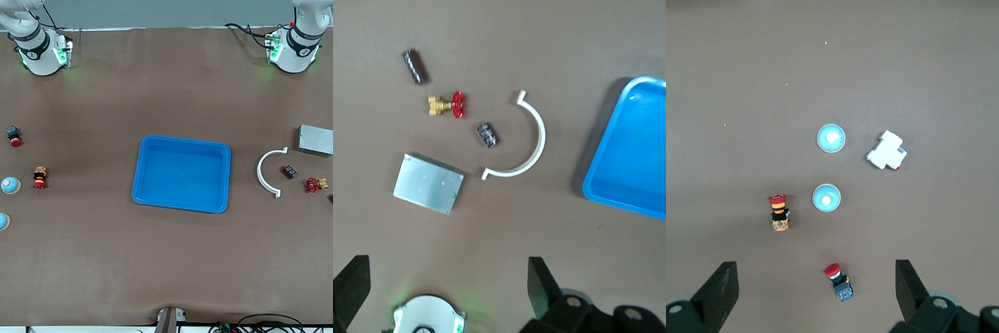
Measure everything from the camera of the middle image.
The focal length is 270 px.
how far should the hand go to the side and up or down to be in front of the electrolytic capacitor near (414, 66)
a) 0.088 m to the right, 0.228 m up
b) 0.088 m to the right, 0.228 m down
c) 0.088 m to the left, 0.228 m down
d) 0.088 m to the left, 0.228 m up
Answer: d) 0.088 m to the left, 0.228 m up
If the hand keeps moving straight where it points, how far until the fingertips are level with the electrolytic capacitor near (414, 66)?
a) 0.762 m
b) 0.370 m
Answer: b) 0.370 m
